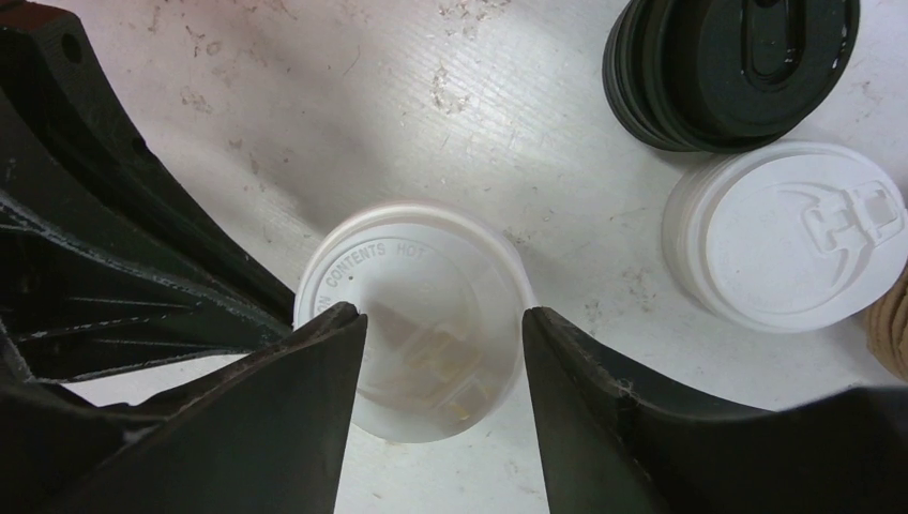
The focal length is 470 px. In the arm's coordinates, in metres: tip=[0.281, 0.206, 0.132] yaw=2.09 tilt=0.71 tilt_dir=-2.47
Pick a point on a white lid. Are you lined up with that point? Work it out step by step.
White lid: pixel (411, 261)
Going straight down, the gripper lands at: (441, 312)
Gap right in the image ≈ -0.009 m
Gap up in the image ≈ 0.016 m
Image right, in the arm's axes = (cos(yaw), sin(yaw)) = (cos(2.09), sin(2.09)) = (-0.496, 0.868)
Image up, in the arm's axes = (-sin(yaw), cos(yaw)) = (-0.868, -0.496)
Move = gap right · image right + gap up · image up = -0.009 · (-0.496, 0.868) + 0.016 · (-0.868, -0.496) = (-0.009, -0.016) m
New position = tip + move = (0.281, 0.206) + (-0.009, -0.016) = (0.272, 0.190) m
Distance to move = √((-0.009)² + (-0.016)²) = 0.018 m
Lined up (within 0.02 m)? 0.018 < 0.02, so yes
